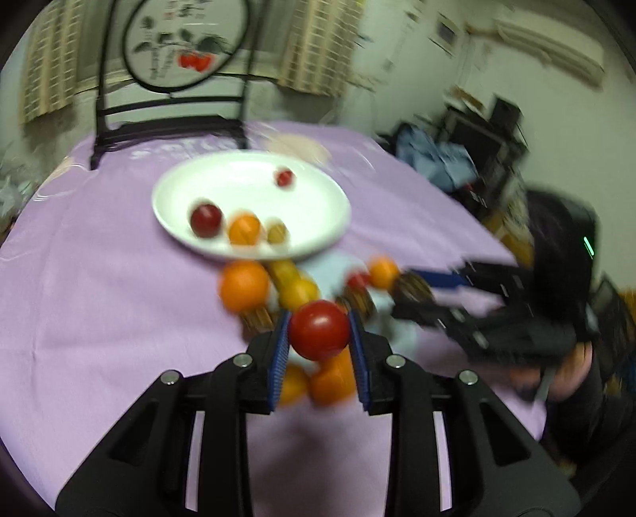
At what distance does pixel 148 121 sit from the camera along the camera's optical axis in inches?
14.94

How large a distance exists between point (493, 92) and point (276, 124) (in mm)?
1544

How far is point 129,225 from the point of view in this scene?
0.231 meters

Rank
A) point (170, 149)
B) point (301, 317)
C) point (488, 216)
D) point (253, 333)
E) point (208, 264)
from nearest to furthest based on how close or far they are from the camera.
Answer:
point (301, 317)
point (253, 333)
point (208, 264)
point (170, 149)
point (488, 216)

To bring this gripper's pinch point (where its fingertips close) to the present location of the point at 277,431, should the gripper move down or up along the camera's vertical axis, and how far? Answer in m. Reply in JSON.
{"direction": "down", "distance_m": 0.088}

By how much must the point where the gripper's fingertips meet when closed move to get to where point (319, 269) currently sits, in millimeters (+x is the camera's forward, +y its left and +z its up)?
(136, -2, 17)

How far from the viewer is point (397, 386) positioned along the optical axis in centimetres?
6.4

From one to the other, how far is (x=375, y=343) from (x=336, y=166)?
0.460 m

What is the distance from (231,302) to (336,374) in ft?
0.316

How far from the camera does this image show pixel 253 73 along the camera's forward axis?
0.873 metres

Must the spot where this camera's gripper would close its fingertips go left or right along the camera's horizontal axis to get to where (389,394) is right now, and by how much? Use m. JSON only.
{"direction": "right", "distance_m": 0.022}

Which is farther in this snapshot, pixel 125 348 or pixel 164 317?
pixel 164 317

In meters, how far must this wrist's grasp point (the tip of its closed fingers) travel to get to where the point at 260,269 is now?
0.082

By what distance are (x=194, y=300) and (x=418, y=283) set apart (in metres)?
0.189

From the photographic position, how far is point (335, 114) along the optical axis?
1183mm

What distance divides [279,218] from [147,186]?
0.713 feet

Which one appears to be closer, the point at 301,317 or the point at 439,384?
the point at 439,384

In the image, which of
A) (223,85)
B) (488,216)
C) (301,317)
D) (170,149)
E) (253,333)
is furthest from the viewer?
(488,216)

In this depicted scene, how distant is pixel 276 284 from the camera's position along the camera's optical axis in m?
0.221

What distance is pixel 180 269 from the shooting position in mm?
213

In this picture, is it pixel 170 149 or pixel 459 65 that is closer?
pixel 170 149

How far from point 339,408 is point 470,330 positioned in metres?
0.109

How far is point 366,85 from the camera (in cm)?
113.9

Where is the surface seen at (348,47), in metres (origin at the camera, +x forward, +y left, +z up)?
(0.814, -0.138, 0.934)

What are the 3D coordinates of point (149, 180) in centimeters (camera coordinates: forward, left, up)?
(30.5, 26.4, 11.3)

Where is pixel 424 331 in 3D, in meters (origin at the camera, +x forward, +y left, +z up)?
(0.231, -0.113, -0.084)

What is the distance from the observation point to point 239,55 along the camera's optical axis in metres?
0.788
